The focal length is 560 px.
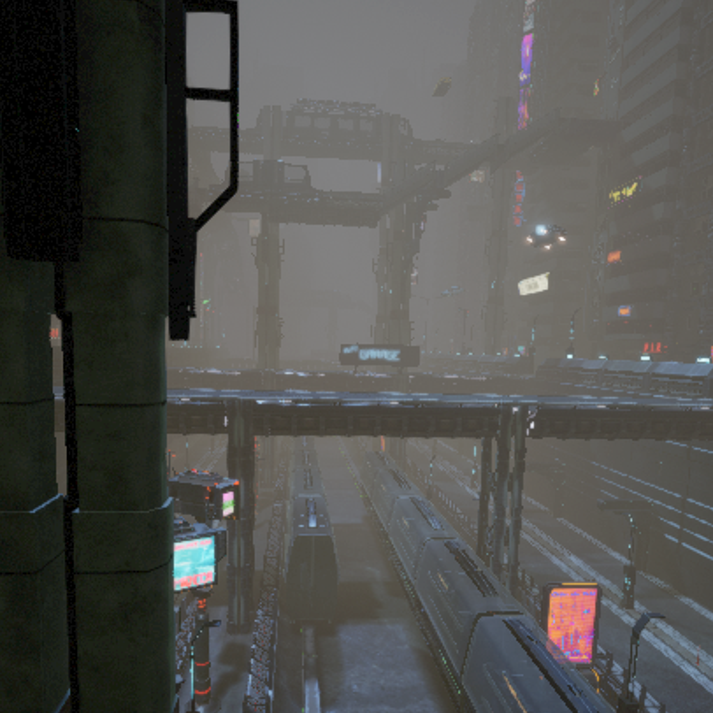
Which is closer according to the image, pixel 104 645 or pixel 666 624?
pixel 104 645

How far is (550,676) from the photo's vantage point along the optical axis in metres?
15.4

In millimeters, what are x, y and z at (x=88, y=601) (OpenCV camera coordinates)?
(-2840, 2610, 5639)

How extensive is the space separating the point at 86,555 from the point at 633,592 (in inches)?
1321

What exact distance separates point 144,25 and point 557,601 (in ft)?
113

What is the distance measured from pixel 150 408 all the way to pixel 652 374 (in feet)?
131

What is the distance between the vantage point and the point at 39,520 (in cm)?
570

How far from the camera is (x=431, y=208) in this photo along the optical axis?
220ft

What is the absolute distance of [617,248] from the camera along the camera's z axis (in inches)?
2404

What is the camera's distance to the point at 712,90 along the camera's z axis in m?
53.5

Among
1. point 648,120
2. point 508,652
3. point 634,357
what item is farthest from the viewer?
point 634,357

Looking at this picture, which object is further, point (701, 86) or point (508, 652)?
point (701, 86)

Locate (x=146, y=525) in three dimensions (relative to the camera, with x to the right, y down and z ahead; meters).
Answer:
(-2.21, 1.80, 5.70)

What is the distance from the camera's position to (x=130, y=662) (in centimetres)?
569

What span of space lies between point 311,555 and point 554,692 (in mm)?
14701

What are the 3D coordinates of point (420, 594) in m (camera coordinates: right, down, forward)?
(3.23, 12.14, 27.27)

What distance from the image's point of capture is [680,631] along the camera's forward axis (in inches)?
1128

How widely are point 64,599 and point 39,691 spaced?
0.98 meters

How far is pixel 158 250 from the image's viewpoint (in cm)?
587

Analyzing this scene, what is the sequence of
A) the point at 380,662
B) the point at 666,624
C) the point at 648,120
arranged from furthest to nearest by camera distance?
the point at 648,120 → the point at 666,624 → the point at 380,662

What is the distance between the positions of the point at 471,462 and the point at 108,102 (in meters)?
72.0

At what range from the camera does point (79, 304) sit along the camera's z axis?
5625 millimetres

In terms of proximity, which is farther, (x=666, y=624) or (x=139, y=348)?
(x=666, y=624)
